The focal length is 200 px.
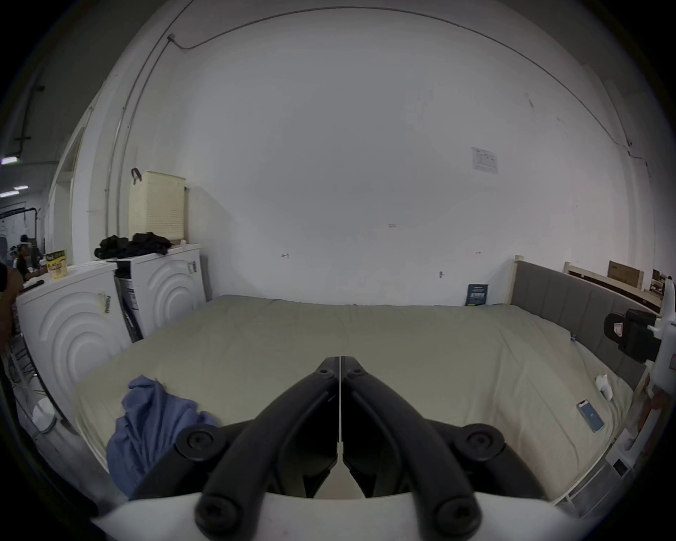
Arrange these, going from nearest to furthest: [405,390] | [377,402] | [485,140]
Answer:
[377,402] < [405,390] < [485,140]

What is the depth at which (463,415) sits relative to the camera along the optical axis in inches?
14.17

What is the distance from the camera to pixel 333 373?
91mm

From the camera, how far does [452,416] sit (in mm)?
364

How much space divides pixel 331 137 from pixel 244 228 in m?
0.797

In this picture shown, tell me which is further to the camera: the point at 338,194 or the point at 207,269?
the point at 207,269

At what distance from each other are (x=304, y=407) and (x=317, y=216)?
1160mm

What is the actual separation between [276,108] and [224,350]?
4.712 ft

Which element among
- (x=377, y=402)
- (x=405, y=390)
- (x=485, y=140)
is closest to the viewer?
(x=377, y=402)

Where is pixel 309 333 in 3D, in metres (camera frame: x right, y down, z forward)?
(-0.121, 0.257, 0.803)

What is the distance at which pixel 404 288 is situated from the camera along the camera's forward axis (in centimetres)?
119.9

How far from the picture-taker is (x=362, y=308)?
1.082m

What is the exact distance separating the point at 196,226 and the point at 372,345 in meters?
1.436

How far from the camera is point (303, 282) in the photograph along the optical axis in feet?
4.072

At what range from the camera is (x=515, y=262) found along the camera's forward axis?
3.420ft

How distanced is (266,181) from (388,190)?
0.755 metres

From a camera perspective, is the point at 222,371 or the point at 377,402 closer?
the point at 377,402

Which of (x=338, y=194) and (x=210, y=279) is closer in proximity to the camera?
(x=338, y=194)

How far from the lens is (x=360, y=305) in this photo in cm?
123.9

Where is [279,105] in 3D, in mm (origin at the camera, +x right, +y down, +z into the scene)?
(-394, -1111, 1006)

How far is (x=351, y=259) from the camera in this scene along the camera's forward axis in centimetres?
118.9

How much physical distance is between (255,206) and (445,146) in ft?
4.207

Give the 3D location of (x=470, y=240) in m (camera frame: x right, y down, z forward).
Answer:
(0.854, -0.200, 1.102)
